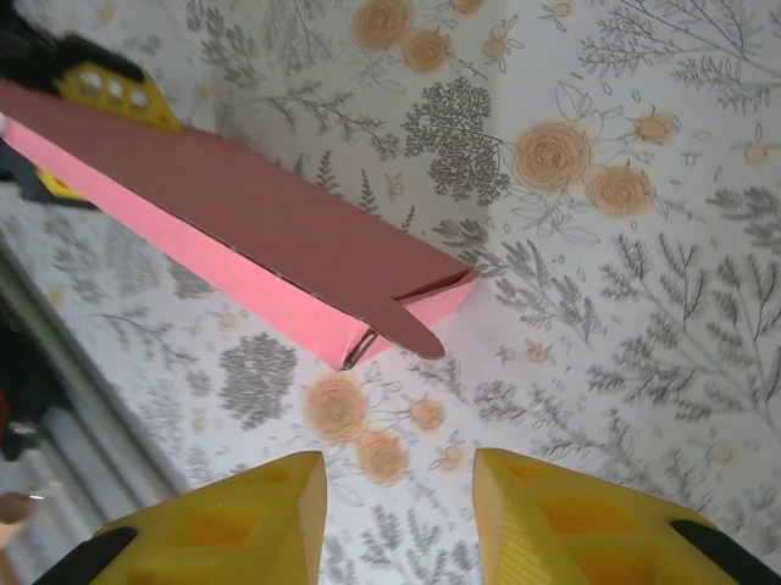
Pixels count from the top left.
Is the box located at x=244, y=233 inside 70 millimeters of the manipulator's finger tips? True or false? False.
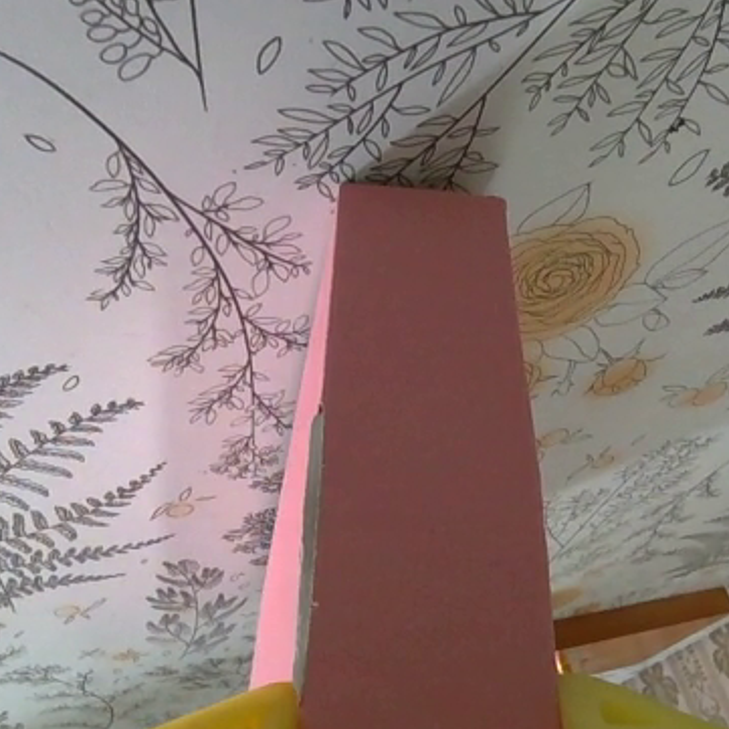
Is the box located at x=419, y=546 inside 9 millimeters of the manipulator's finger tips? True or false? False.
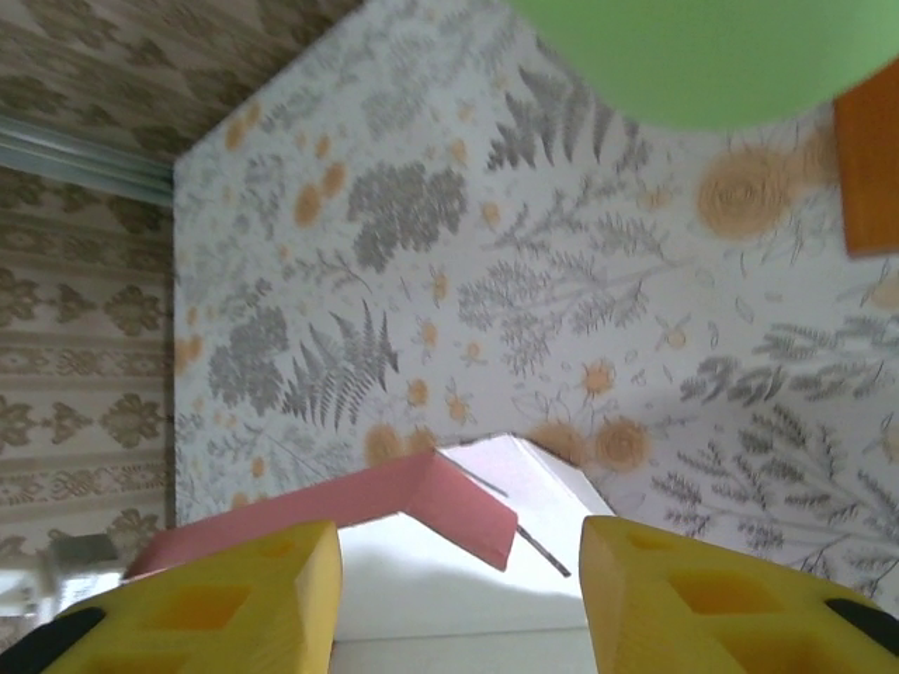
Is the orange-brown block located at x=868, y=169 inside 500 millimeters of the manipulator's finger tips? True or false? True.
